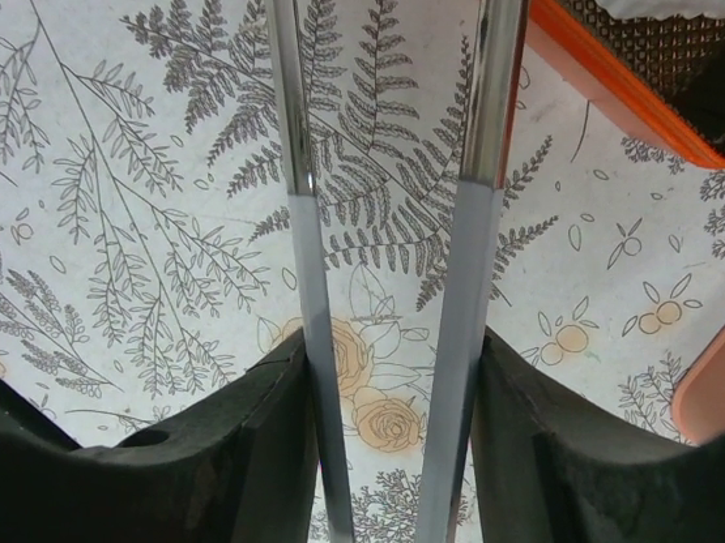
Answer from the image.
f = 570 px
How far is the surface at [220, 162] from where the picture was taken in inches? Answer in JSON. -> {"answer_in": 7.9}
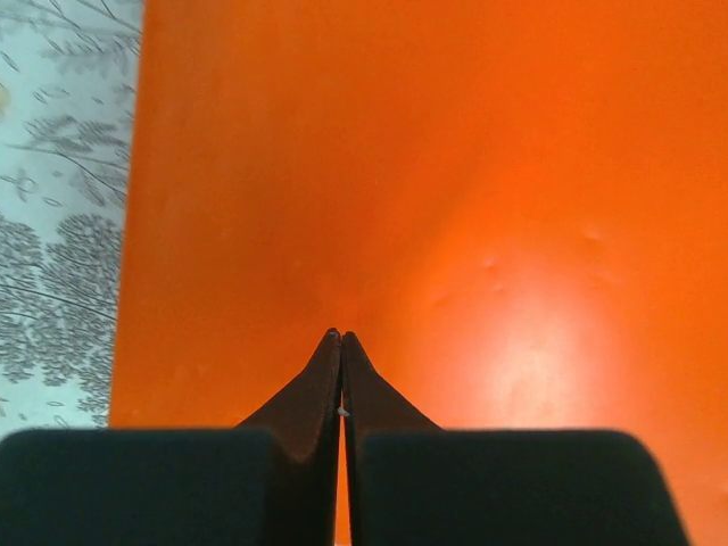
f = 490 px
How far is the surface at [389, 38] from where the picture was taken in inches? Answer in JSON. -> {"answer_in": 7.7}
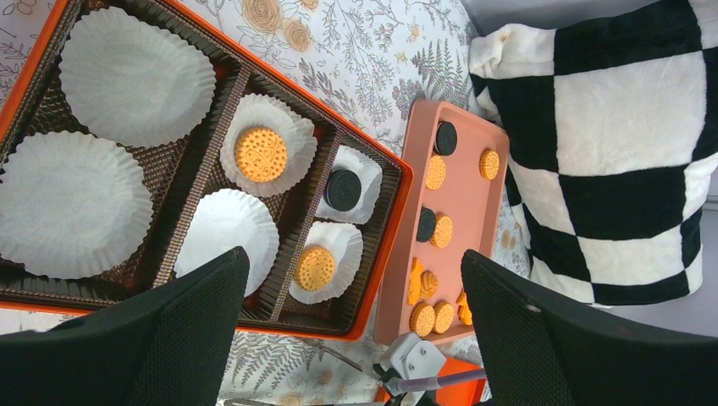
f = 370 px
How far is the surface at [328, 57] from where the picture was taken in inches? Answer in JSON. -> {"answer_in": 15.0}
